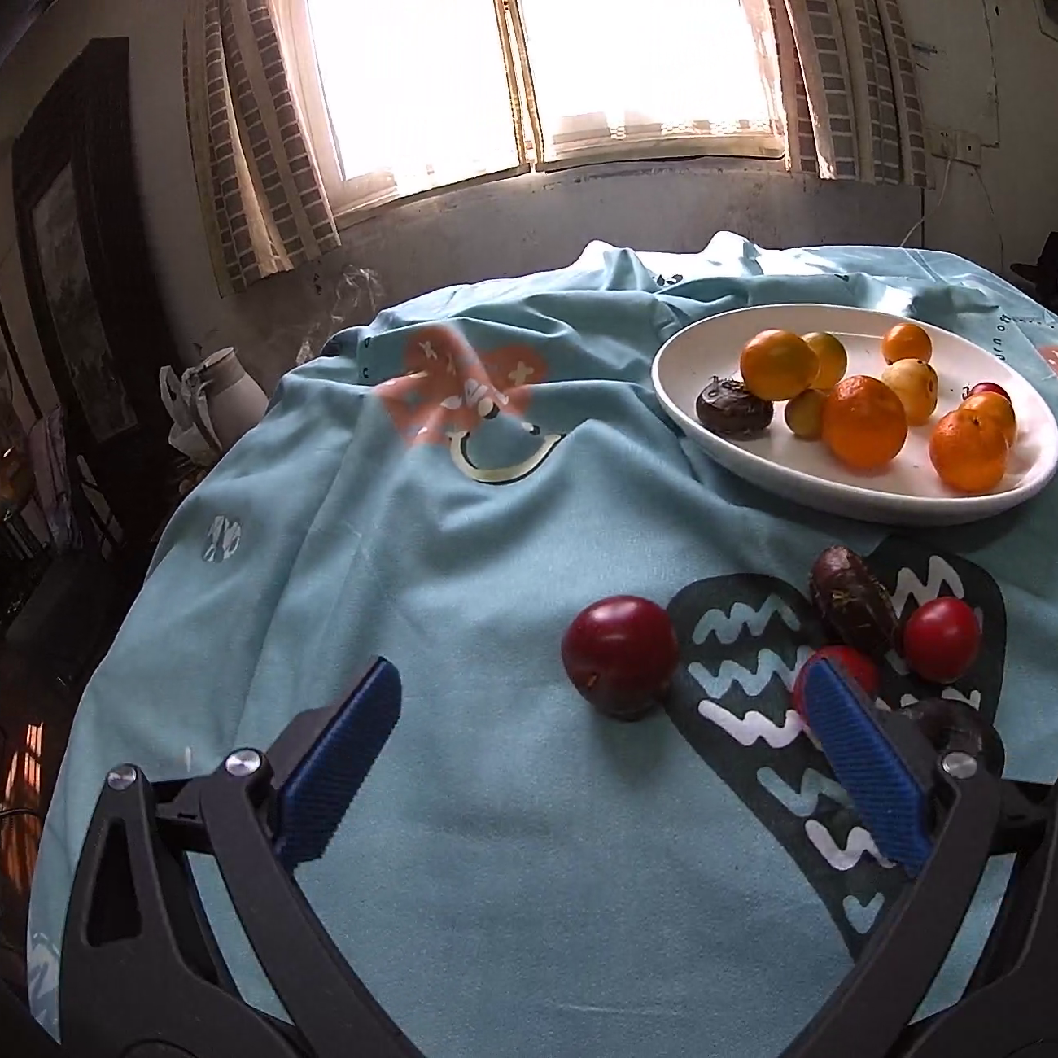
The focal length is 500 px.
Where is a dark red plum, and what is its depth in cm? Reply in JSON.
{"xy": [618, 653], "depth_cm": 15.1}
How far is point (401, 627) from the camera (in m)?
0.20
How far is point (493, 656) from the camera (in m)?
0.18
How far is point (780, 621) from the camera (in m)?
0.18
